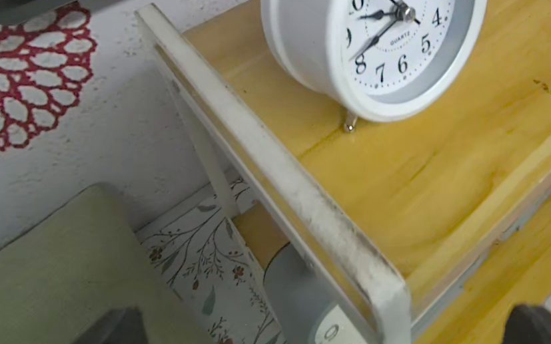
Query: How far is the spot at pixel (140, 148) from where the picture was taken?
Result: 57.5 centimetres
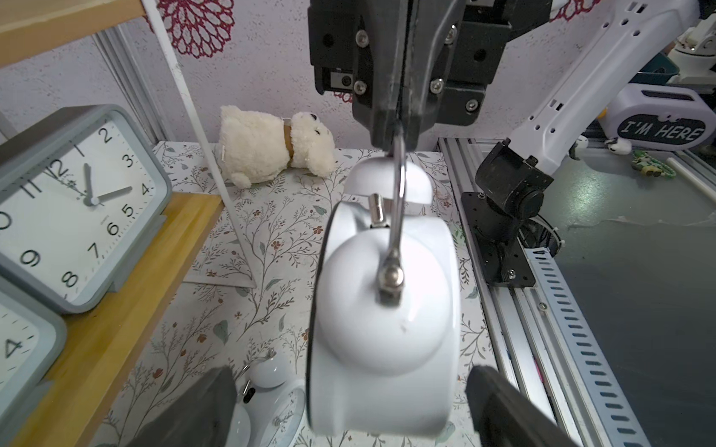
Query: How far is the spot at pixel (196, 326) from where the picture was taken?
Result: 38.2 centimetres
